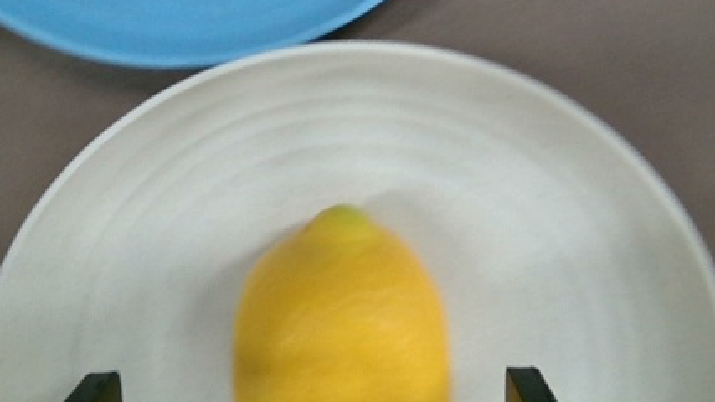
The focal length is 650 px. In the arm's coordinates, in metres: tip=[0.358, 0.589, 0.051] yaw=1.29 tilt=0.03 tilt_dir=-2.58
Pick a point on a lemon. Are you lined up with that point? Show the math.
Lemon: pixel (340, 369)
Where the gripper would land: (317, 365)
Gap right in the picture: about 0.007 m
Gap up in the picture: about -0.001 m
Picture right, in the arm's axes = (cos(yaw), sin(yaw)) = (cos(1.29), sin(1.29)) = (0.277, 0.961)
Picture up, in the arm's axes = (-sin(yaw), cos(yaw)) = (-0.961, 0.277)
Move = gap right * picture right + gap up * picture up = 0.007 * (0.277, 0.961) + (-0.001) * (-0.961, 0.277) = (0.003, 0.006) m
New position = tip + move = (0.358, 0.589) + (0.003, 0.006) = (0.361, 0.595) m
Distance to move = sqrt(0.003^2 + 0.006^2) = 0.007 m
Lined up (within 0.02 m)? 0.007 < 0.02, so yes
